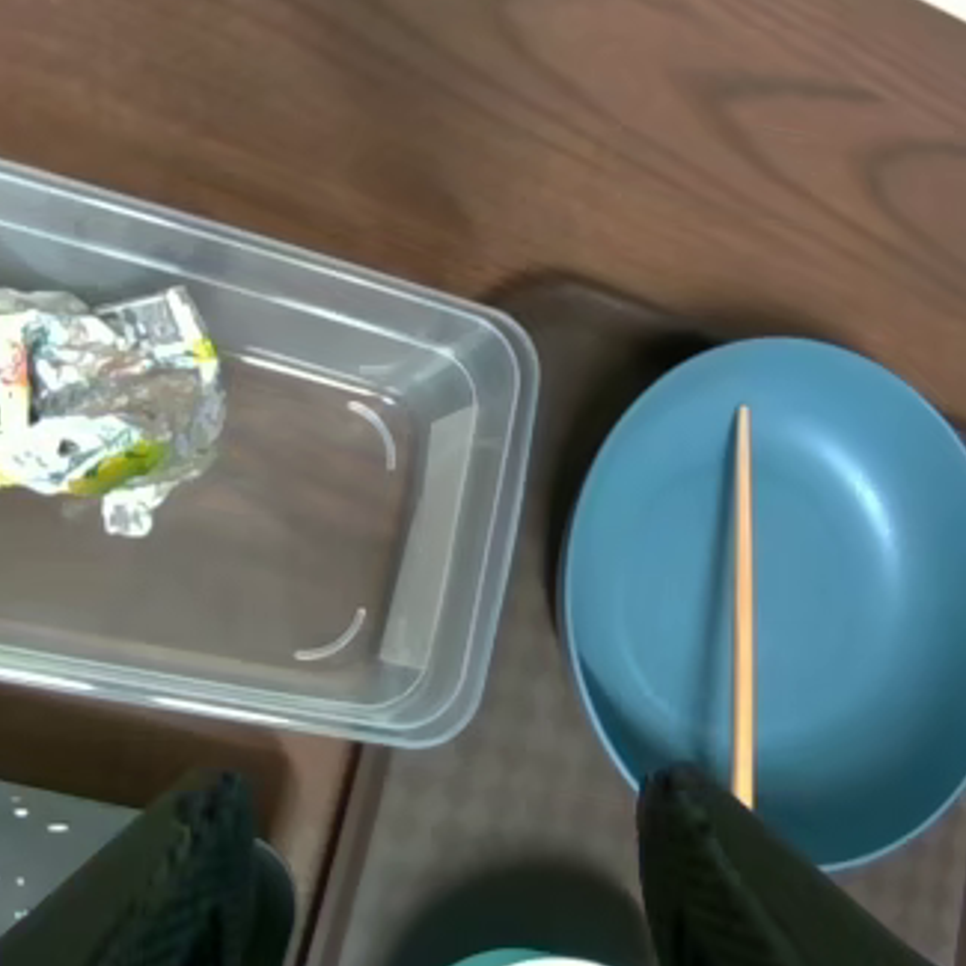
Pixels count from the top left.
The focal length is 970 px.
In this picture, the brown tray at pixel x=485, y=836 is left of the gripper or right?
Right
Give the vertical distance between the gripper's pointing direction and the brown tray at pixel x=485, y=836 in the hand-mounted camera view.
Down 215 mm
Side of the blue plate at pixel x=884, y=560 with respect to the end effector: left or right?
Right
Along the approach vector, what's the offset from the TCP to the blue plate?
292 mm
